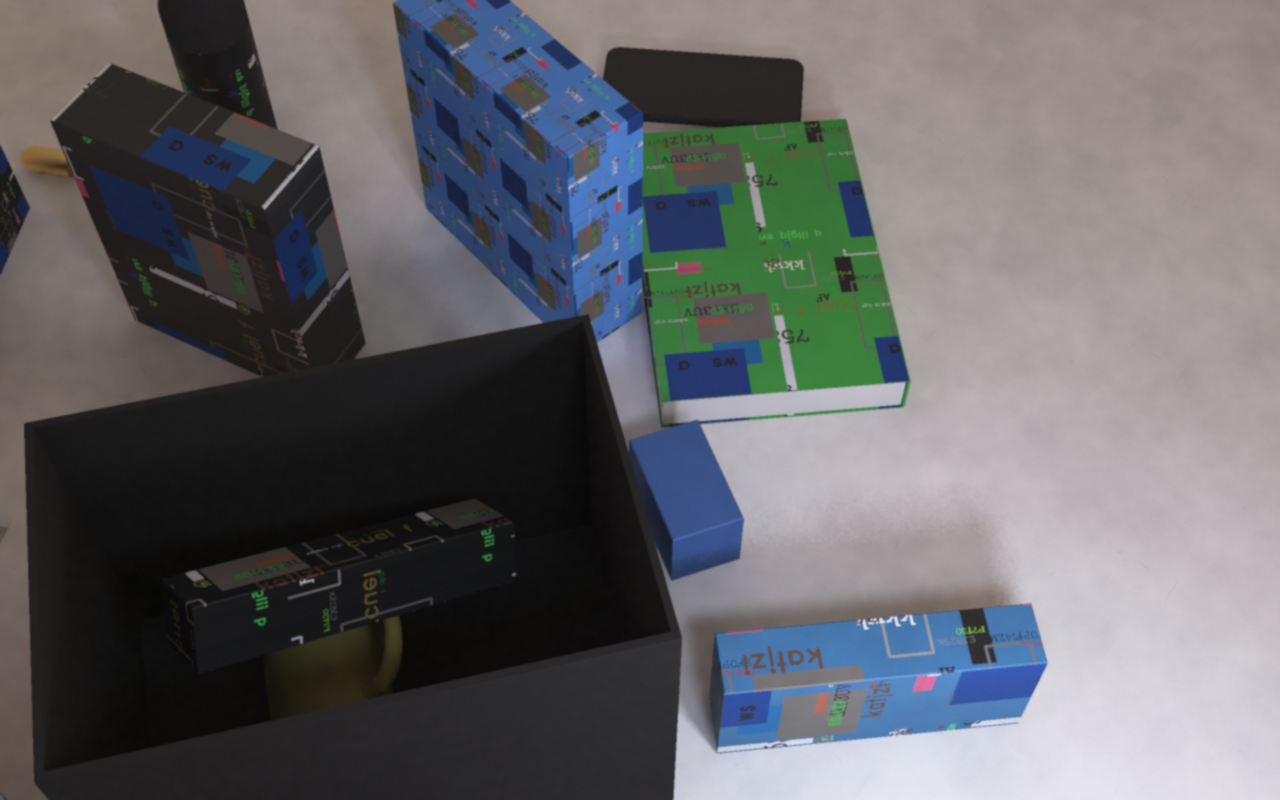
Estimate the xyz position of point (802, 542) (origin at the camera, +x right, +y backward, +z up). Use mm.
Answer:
(106, -1028, -93)

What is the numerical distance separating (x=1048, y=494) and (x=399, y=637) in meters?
0.44

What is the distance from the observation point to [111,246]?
3.472 feet

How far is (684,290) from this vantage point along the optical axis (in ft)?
3.64

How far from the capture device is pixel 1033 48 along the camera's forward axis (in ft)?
4.25

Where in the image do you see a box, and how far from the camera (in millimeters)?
[686,500], 985 millimeters

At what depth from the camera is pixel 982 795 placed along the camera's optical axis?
93.1 cm

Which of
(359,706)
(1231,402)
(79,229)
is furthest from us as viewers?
(79,229)

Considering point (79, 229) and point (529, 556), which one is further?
point (79, 229)

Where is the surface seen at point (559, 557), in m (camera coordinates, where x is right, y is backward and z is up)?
(-0.052, -1.018, -0.102)

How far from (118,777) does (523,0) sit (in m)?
0.80

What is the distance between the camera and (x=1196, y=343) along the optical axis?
1.12 m

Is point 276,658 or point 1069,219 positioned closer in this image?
point 276,658

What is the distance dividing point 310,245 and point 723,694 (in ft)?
1.25

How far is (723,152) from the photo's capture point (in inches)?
46.62

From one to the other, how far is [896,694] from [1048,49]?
2.072 ft

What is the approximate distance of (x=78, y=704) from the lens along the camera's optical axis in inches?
31.27

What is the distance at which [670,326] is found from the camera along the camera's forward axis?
109.0 centimetres
